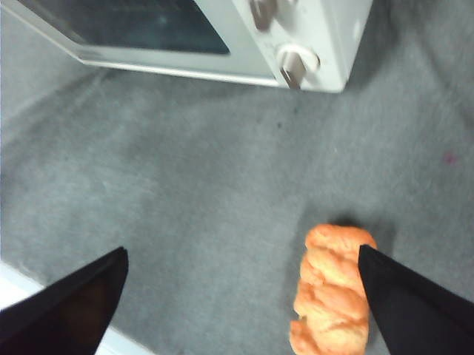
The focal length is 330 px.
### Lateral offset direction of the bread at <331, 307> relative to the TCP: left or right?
Right.

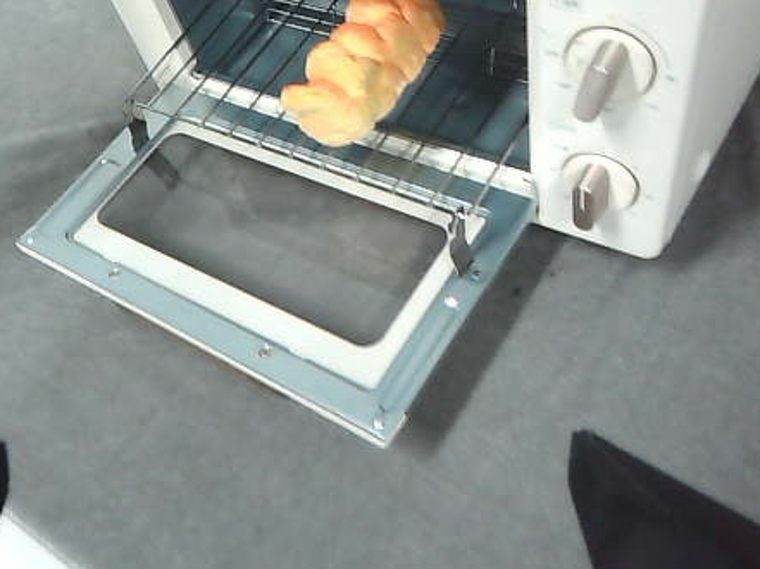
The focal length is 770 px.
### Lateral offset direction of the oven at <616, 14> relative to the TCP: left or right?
Right.

